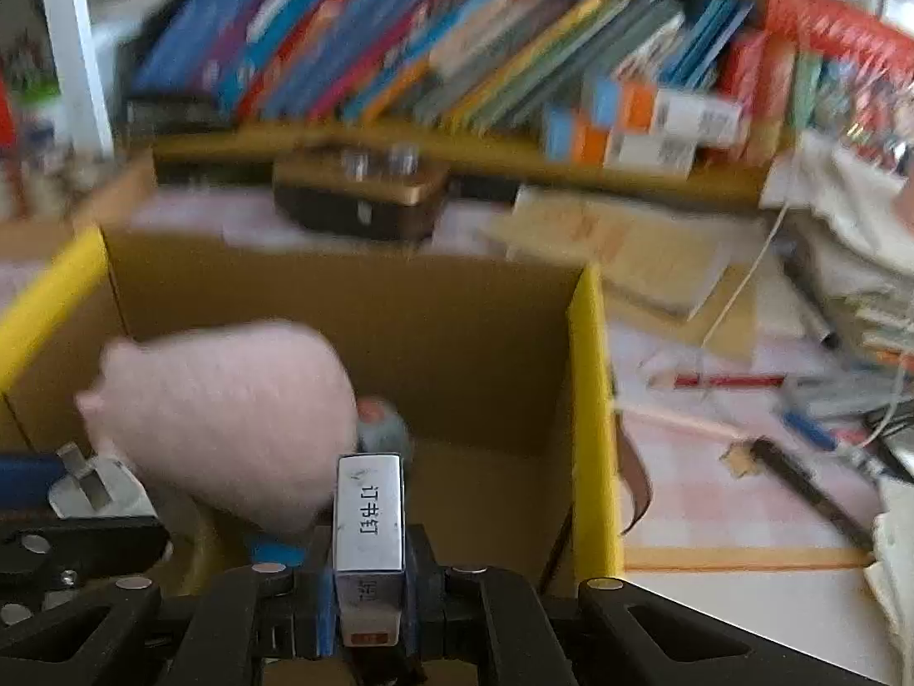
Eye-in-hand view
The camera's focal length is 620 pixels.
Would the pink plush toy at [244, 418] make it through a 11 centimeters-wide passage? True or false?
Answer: true
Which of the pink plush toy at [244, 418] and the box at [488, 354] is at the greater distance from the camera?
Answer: box
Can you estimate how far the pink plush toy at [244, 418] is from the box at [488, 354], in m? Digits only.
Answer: 0.12
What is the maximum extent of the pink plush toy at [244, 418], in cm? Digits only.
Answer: 10
